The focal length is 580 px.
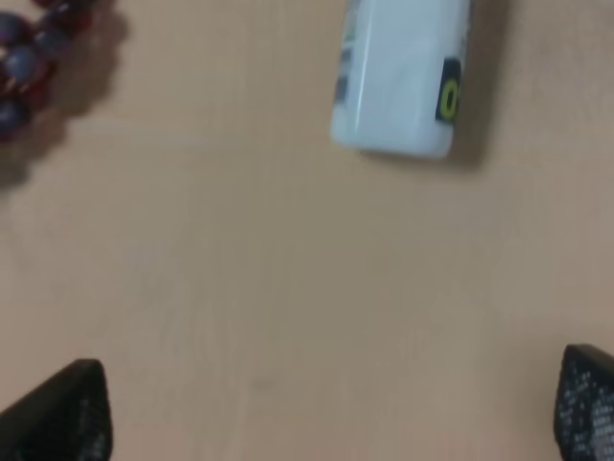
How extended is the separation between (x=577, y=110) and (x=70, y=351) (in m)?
0.313

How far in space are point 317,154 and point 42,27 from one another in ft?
0.514

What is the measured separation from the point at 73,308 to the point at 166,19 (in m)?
0.175

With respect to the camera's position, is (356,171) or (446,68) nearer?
(446,68)

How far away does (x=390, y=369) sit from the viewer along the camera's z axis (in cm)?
32.6

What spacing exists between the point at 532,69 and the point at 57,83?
10.37 inches

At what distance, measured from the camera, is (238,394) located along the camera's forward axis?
1.110ft

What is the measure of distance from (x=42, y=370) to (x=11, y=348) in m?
0.023

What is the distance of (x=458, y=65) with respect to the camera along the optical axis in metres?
0.269

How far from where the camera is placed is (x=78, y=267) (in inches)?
13.63

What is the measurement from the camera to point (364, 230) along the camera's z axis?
32.4cm

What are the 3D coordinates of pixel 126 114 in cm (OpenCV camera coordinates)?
(-10.5, -6.7, 33.7)

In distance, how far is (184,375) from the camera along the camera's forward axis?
1.122 ft

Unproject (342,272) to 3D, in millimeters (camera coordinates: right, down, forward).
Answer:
(18, 23, 327)

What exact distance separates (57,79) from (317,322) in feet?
0.670

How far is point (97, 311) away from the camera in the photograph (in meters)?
0.346

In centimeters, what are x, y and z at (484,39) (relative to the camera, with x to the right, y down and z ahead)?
(9.2, -10.0, 30.9)

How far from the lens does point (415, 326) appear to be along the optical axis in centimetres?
32.3

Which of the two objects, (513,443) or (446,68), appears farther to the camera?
(513,443)

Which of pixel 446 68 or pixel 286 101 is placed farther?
pixel 286 101

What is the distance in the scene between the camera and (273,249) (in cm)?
33.1
